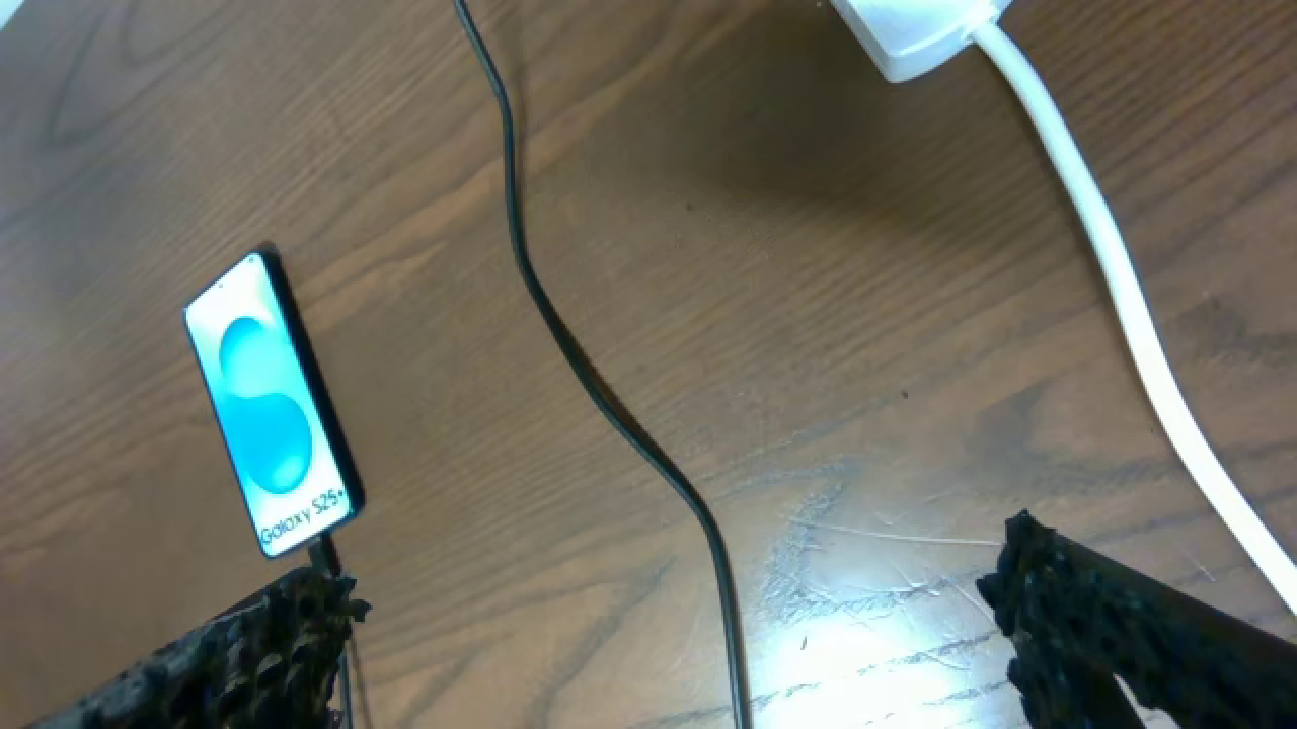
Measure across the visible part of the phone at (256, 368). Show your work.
Physical span ≈ 15.2 cm
Endpoints: (223, 277), (317, 533)
Span in pixels = √((317 - 223)² + (533 - 277)²) = 273 px
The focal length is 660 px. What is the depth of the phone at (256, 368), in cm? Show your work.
Depth = focal length × physical span / span in pixels = 660 × 15.2 / 273 = 36.7 cm
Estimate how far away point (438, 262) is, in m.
0.321
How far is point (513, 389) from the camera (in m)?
0.305
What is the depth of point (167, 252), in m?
0.395
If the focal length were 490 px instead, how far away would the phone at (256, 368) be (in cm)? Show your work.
Depth = focal length × physical span / span in pixels = 490 × 15.2 / 273 = 27.3 cm
